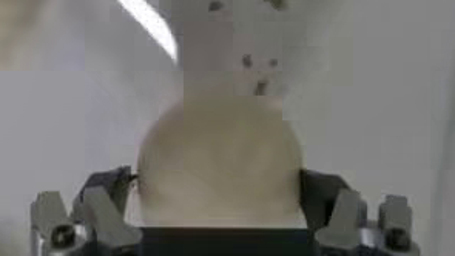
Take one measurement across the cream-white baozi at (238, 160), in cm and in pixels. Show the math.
True span ≈ 7.3 cm
Edge pixels: (138, 160), (301, 160)
Apparent span = 301 - 138 = 163 px
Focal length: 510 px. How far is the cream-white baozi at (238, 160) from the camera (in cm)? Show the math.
Depth = focal length * true span / apparent span = 510 * 7.3 / 163 = 22.8 cm
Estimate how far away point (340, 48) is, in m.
0.366
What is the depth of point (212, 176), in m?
0.211
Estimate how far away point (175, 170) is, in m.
0.214
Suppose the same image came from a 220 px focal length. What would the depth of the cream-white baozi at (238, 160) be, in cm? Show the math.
Depth = focal length * true span / apparent span = 220 * 7.3 / 163 = 9.9 cm
